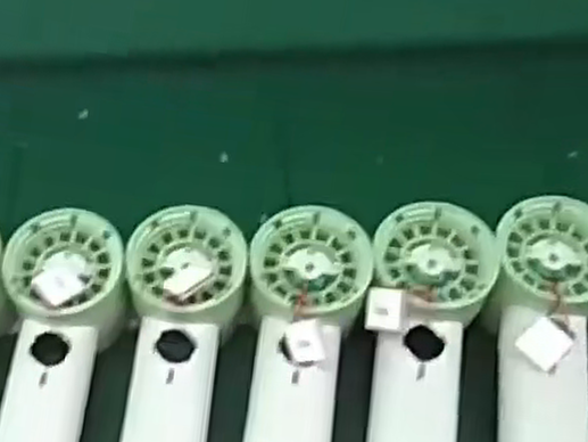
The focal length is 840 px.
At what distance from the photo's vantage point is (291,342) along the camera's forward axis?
0.43 metres

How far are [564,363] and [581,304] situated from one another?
0.03 metres

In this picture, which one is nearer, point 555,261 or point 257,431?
point 257,431

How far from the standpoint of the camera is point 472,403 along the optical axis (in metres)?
0.46

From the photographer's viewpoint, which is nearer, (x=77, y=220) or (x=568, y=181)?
(x=77, y=220)

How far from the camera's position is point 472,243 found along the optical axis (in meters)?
0.47

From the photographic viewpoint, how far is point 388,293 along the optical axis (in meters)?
0.45

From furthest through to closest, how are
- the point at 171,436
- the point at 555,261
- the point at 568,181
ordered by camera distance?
the point at 568,181 → the point at 555,261 → the point at 171,436

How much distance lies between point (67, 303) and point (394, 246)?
0.18 m

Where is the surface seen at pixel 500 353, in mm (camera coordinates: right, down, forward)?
(105, 70, 460)

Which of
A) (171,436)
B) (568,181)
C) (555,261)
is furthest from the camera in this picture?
(568,181)

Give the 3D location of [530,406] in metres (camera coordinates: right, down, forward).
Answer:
(0.116, 0.093, 0.445)

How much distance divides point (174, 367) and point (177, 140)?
22.2cm

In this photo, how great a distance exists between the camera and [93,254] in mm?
450

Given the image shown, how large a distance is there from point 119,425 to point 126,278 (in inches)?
2.99

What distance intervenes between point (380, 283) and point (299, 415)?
8.1 centimetres

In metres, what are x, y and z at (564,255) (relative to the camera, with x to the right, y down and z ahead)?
(0.141, 0.019, 0.481)

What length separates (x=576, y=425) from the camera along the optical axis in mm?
440

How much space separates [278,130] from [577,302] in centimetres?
23.1

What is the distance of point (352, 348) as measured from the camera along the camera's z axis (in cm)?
45.2

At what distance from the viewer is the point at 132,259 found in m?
0.44

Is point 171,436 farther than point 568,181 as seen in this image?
No

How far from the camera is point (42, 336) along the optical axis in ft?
1.40
